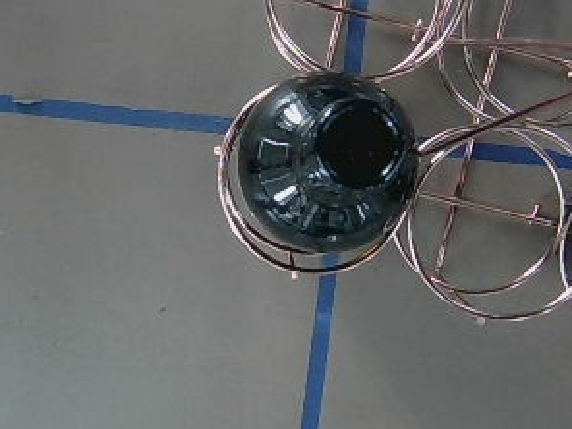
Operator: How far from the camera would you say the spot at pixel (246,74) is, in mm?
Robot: 500 millimeters
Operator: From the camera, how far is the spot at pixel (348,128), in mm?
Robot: 251 millimeters
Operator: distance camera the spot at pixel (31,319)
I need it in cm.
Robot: 51.4 centimeters
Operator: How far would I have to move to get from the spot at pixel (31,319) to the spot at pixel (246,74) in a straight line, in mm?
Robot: 189 millimeters
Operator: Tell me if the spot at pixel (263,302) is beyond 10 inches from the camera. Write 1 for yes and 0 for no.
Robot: 1
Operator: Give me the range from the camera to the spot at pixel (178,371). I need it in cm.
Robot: 51.8 centimeters
